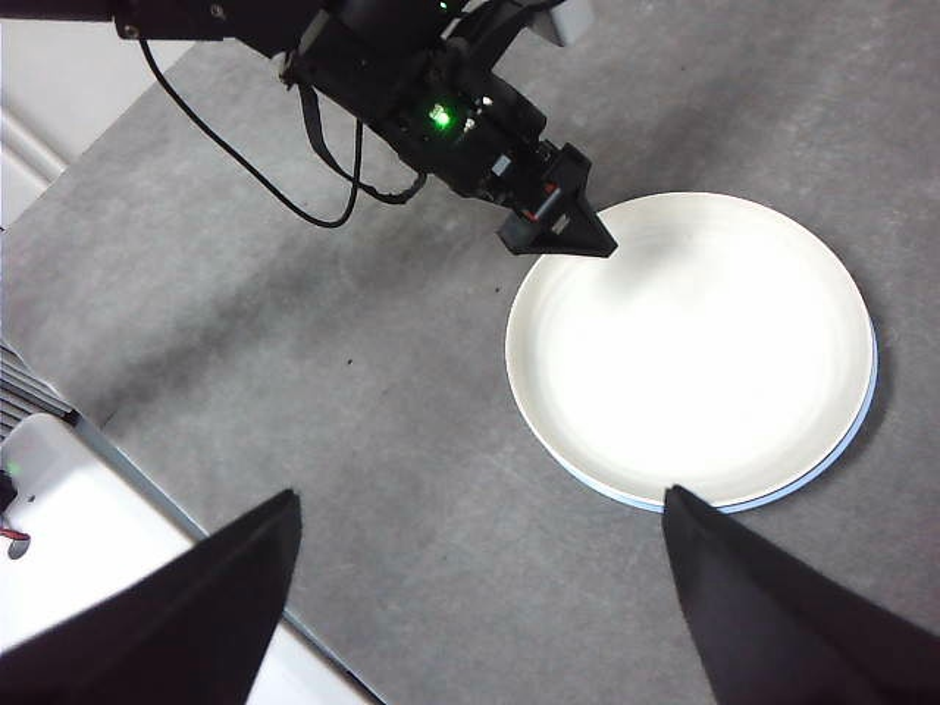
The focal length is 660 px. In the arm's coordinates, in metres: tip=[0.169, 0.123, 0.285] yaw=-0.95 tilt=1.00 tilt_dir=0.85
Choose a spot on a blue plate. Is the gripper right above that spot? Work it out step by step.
Blue plate: pixel (805, 478)
Spot straight below the gripper: (656, 691)
Gap right in the image ~ 0.090 m
Gap up in the image ~ 0.094 m
Image right, in the arm's axes = (cos(yaw), sin(yaw)) = (cos(-0.95), sin(-0.95)) = (0.582, -0.813)
Image up, in the arm's axes = (-sin(yaw), cos(yaw)) = (0.813, 0.582)
Move = gap right * image right + gap up * image up = 0.090 * (0.582, -0.813) + 0.094 * (0.813, 0.582) = (0.129, -0.018) m
Goal = tip + move = (0.169, 0.123) + (0.129, -0.018) = (0.298, 0.105) m
Length of the move = sqrt(0.129**2 + (-0.018)**2) = 0.130 m
Lined up (within 0.02 m)? 0.130 >= 0.02, so no
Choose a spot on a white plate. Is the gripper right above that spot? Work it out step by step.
White plate: pixel (692, 344)
Spot straight below the gripper: (656, 691)
Gap right in the image ~ 0.051 m
Gap up in the image ~ 0.190 m
Image right, in the arm's axes = (cos(yaw), sin(yaw)) = (cos(-0.95), sin(-0.95)) = (0.582, -0.813)
Image up, in the arm's axes = (-sin(yaw), cos(yaw)) = (0.813, 0.582)
Move = gap right * image right + gap up * image up = 0.051 * (0.582, -0.813) + 0.190 * (0.813, 0.582) = (0.184, 0.069) m
Goal = tip + move = (0.169, 0.123) + (0.184, 0.069) = (0.353, 0.192) m
Length of the move = sqrt(0.184**2 + 0.069**2) = 0.197 m
Lined up (within 0.02 m)? 0.197 >= 0.02, so no
